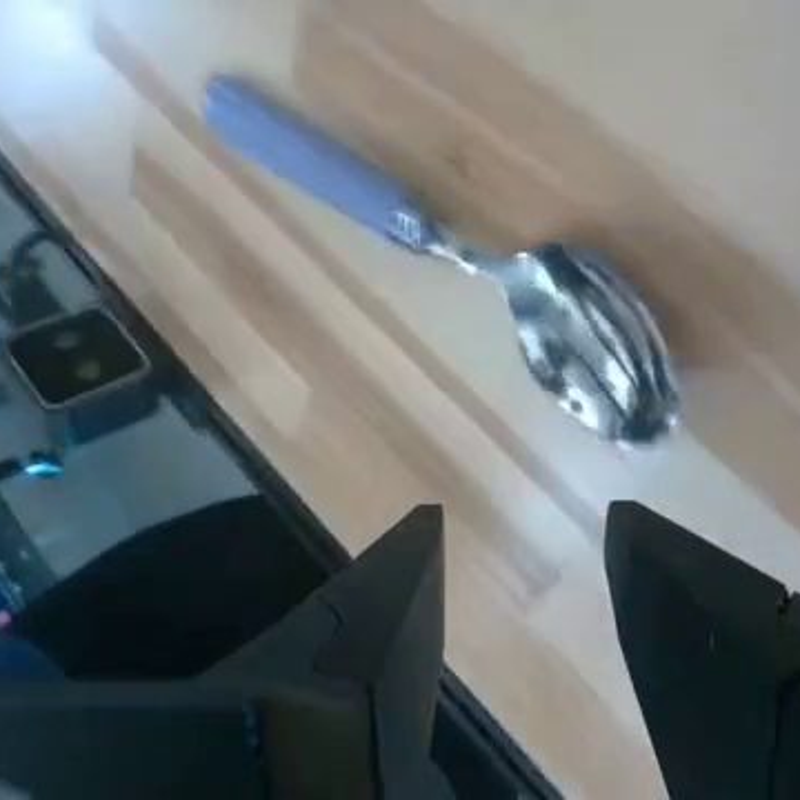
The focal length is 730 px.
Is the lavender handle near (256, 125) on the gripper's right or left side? left
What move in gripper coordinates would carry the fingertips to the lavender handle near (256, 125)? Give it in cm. 6.7 cm to the left, 5.8 cm up and 11.8 cm forward
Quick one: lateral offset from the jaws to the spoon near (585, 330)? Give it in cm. 1.4 cm to the right
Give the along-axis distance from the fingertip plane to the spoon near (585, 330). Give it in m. approx. 0.040 m
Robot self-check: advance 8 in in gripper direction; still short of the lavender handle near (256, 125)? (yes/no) no
